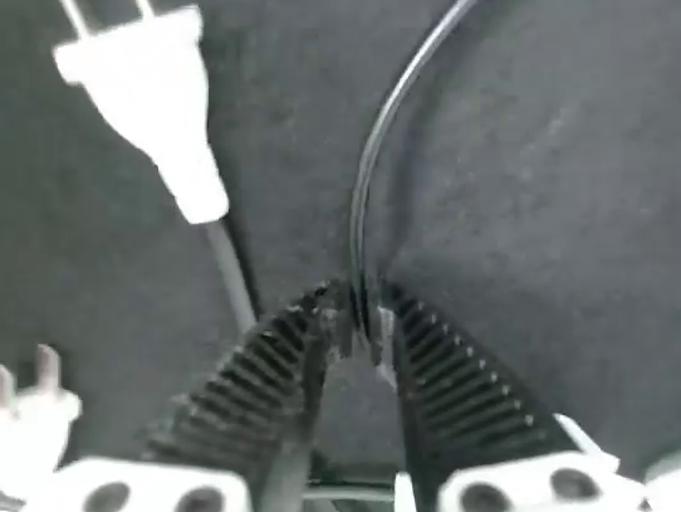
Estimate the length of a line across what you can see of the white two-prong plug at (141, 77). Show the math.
True size ≈ 2.3 cm
Opposite edges: (81, 86), (204, 68)
Apparent size = √((204 - 81)² + (86 - 68)²) = 124 px
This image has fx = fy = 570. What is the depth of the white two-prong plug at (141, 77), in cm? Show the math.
Depth = focal length × true size / apparent size = 570 × 2.3 / 124 = 10.6 cm
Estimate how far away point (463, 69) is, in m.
0.114
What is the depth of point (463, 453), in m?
0.083
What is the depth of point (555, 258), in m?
0.134
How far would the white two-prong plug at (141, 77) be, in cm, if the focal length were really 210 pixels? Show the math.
Depth = focal length × true size / apparent size = 210 × 2.3 / 124 = 3.9 cm
